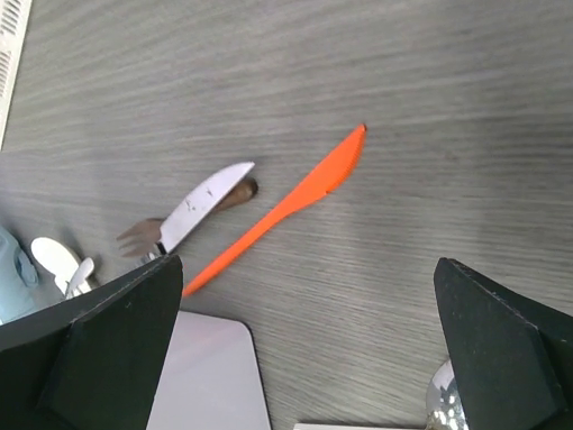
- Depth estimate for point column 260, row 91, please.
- 229 millimeters.
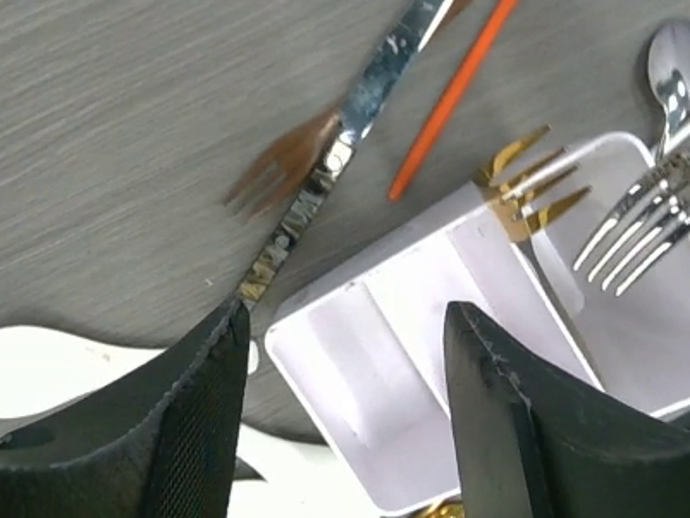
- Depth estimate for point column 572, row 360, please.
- 244 millimeters.
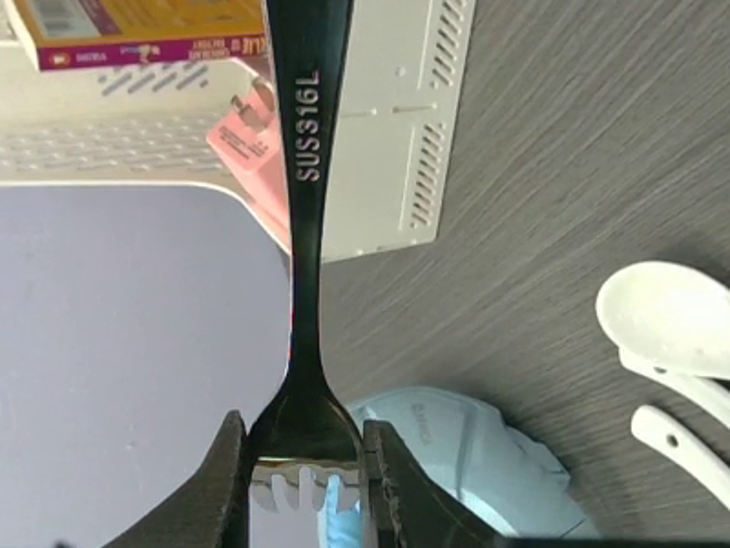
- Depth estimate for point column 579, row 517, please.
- 330 millimeters.
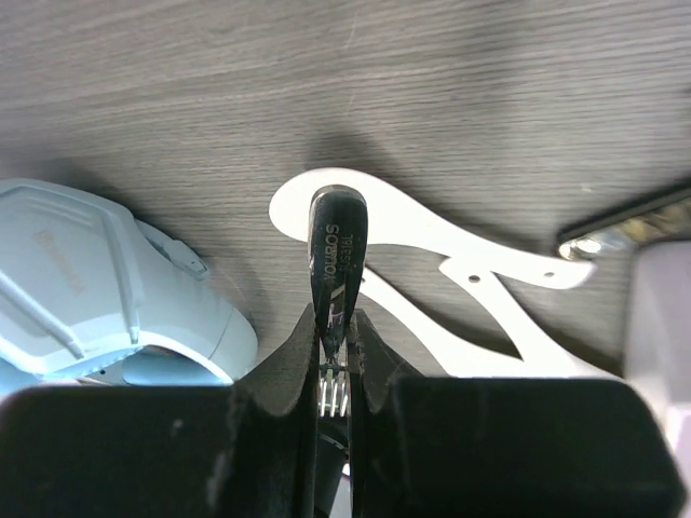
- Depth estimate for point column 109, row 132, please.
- 209 millimeters.
